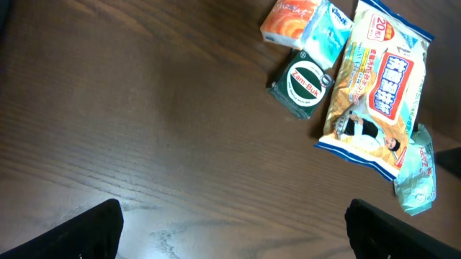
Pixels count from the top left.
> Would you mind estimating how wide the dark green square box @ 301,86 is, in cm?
6.0cm
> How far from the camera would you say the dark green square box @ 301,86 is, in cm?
28.5cm
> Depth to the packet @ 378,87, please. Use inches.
11.8in
